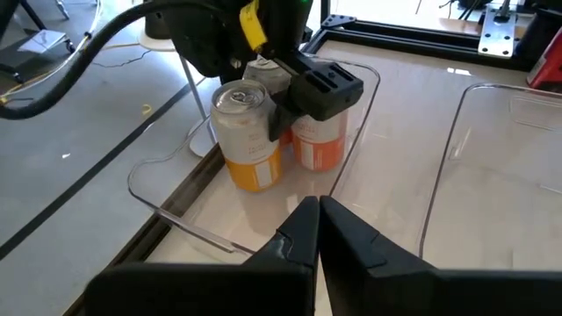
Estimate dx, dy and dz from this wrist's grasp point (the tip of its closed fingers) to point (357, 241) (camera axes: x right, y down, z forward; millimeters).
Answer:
(8, 0, -41)

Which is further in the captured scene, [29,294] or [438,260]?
[29,294]

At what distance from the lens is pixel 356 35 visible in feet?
1.880

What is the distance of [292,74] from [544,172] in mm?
339

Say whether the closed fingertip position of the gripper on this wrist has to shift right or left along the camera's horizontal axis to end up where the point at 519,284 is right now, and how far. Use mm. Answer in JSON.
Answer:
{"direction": "right", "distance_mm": 18}

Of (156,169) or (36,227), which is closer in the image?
(156,169)

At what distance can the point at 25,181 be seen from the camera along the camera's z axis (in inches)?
63.16

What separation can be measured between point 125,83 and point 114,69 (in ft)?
0.943

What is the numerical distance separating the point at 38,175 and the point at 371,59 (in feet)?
6.407

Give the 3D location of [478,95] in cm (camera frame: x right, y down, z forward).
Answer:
(30.8, -10.4, 44.6)

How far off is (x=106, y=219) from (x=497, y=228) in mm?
1568

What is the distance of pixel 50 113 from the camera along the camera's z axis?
2029mm

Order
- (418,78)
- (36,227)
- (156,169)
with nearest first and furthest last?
(156,169) < (418,78) < (36,227)

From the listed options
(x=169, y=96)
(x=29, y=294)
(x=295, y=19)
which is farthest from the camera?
(x=169, y=96)

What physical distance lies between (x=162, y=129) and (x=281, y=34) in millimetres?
1787

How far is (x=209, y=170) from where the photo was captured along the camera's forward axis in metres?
0.376

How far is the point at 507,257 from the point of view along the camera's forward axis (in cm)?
28.1

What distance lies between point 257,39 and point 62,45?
3.334 metres

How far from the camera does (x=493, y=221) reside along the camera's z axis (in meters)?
0.306

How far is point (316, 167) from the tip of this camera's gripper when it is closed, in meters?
0.244

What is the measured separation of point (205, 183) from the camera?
36.9 cm

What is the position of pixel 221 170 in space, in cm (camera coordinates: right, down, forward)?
(-8.3, 1.3, 38.3)

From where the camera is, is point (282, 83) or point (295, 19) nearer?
point (295, 19)

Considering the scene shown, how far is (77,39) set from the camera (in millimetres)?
2803

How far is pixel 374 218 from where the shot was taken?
0.320m

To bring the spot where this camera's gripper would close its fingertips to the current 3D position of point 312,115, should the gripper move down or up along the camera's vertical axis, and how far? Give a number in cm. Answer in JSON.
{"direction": "up", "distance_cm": 5.6}

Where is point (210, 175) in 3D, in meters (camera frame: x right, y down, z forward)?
(-0.097, 0.019, 0.376)
